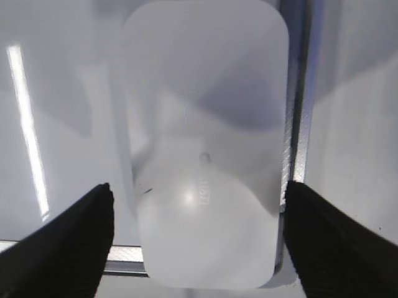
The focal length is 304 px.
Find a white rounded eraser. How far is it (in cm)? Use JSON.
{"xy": [205, 143], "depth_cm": 12.1}
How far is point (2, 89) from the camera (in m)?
0.15
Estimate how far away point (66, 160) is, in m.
0.17
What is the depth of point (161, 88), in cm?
11.8
